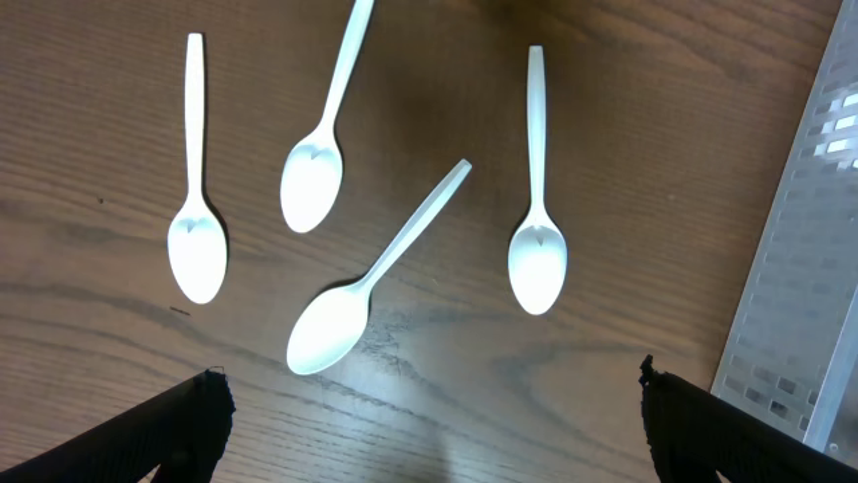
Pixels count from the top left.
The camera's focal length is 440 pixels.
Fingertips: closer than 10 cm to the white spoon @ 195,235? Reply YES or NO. NO
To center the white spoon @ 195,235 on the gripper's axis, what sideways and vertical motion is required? left by 14.9 cm; down by 4.5 cm
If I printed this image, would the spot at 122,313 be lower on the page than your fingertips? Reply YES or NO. NO
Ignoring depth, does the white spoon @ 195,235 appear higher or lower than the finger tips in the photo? higher
